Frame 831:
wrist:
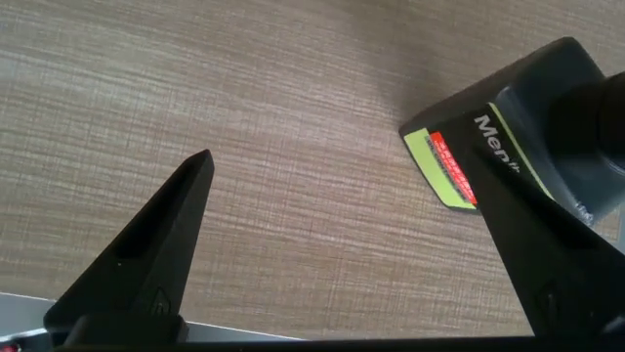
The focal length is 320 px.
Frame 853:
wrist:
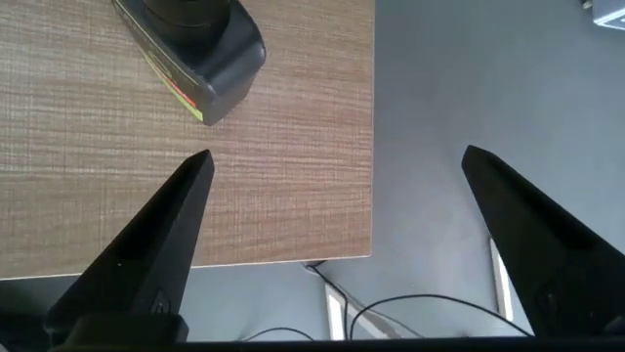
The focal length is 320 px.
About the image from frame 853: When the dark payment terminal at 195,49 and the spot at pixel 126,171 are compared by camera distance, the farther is the spot at pixel 126,171.
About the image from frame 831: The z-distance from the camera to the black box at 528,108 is 12.2 centimetres.
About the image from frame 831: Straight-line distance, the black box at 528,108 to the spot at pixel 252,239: 15.6 centimetres.
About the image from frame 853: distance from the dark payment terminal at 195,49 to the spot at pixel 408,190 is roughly 119.5 centimetres
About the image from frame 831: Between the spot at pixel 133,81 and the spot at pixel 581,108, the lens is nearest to the spot at pixel 581,108.
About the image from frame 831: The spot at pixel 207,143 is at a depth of 19.8 centimetres.
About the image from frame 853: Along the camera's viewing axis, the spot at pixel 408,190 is 123.8 centimetres out.
